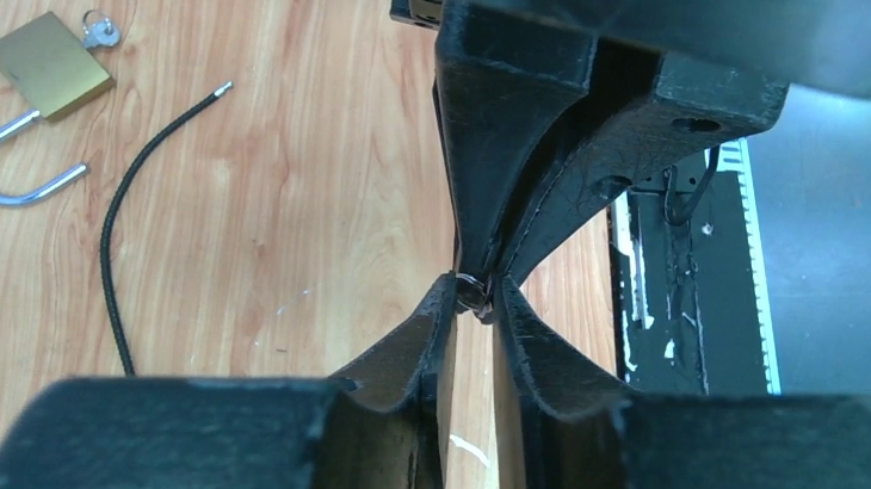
What's the along-axis gap between the gripper tips and the small brass padlock?
A) 50.3 cm
B) 23.0 cm
C) 109.8 cm
D) 10.5 cm
B
Looking at the gripper, is the small brass padlock off to its left or its right?
A) right
B) left
B
